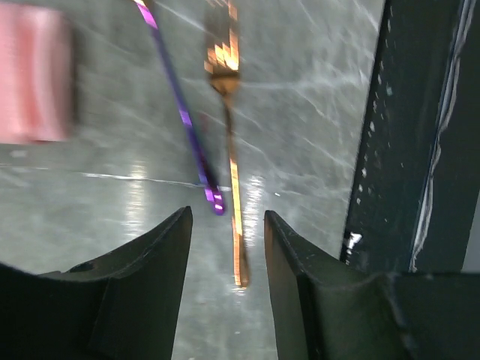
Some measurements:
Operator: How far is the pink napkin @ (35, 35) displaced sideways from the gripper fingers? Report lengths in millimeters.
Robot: 118 millimeters left
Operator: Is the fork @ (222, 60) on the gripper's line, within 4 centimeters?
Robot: Yep
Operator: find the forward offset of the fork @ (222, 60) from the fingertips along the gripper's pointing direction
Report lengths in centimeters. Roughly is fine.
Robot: Around 13 centimeters
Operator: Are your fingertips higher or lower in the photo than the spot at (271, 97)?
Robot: Lower
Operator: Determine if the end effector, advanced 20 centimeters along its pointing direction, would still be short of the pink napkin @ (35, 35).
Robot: Nope
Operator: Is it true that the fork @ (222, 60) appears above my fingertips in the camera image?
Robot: Yep
